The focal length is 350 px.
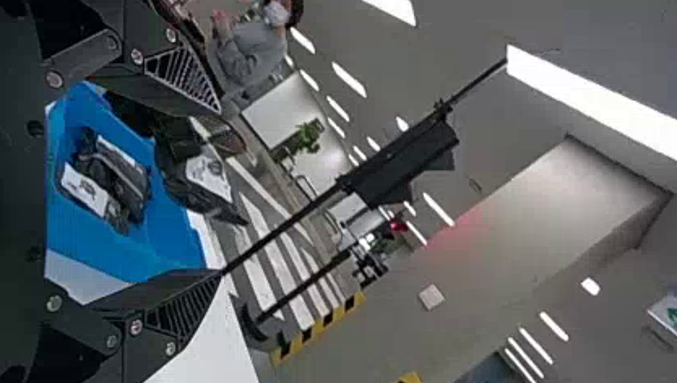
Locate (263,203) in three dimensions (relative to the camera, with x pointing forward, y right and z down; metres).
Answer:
(6.073, -1.278, 0.209)

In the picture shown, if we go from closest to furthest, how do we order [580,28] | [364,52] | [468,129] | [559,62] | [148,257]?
1. [148,257]
2. [580,28]
3. [559,62]
4. [468,129]
5. [364,52]

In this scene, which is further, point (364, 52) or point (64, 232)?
point (364, 52)

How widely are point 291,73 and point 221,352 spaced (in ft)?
28.06

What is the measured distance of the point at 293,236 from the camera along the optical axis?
6.41m

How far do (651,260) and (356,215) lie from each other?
842.5 centimetres

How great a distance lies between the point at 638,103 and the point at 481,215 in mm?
1075

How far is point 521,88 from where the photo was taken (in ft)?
8.91

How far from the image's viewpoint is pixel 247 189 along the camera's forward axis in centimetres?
576.6

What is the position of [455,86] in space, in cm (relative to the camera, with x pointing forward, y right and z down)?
(377.0, 126.0, -112.9)

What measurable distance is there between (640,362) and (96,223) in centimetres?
529.8

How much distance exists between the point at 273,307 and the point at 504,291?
160.5 centimetres

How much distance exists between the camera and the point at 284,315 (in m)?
3.32

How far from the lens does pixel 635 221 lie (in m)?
2.17

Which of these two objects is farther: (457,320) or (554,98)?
(554,98)

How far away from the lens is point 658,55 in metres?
1.74

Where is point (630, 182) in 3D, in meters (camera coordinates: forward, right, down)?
(2.190, 1.846, -0.057)

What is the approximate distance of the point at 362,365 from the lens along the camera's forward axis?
2233 mm

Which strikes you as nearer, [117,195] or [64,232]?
[64,232]

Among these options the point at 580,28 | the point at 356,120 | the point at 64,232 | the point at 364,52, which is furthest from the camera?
the point at 356,120

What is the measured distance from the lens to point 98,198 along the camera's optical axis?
47.0 centimetres

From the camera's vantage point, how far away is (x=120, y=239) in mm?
398

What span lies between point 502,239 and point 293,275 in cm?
297.2
